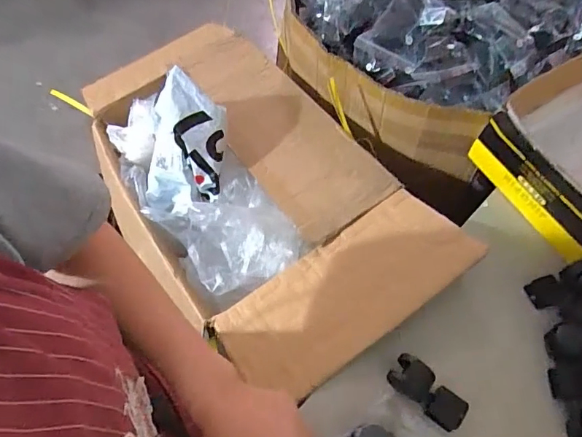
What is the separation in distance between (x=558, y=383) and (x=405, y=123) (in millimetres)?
387

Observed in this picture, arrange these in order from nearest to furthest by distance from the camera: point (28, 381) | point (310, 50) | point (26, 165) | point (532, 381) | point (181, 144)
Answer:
point (28, 381), point (26, 165), point (532, 381), point (181, 144), point (310, 50)

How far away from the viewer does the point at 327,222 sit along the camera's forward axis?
63.4 centimetres

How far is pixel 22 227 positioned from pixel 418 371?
39.6cm

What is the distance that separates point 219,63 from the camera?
89.9 centimetres

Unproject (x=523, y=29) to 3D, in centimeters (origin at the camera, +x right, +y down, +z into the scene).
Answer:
(34.9, -28.4, 67.8)

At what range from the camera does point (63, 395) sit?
0.21 metres

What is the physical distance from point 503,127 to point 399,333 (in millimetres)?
296

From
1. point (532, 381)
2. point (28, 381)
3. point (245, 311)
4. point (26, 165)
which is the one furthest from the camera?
point (245, 311)

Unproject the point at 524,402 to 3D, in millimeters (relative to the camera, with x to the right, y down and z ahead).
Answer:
(253, 199, 494)

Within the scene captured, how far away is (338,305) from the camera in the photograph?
551mm

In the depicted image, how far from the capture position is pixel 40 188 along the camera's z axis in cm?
30.4

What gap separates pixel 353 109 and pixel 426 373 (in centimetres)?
42.3

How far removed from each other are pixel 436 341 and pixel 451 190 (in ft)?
1.07

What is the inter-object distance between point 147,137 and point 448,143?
50.1 centimetres

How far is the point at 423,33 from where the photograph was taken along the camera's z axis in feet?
2.17

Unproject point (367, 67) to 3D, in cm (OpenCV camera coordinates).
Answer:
(11.7, -22.9, 68.4)

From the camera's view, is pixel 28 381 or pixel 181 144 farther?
pixel 181 144

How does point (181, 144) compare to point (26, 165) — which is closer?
point (26, 165)

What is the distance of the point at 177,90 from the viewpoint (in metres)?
0.67

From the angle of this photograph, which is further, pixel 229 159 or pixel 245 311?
pixel 229 159

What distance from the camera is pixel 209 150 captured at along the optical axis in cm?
65.9

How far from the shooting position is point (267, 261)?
0.67 m
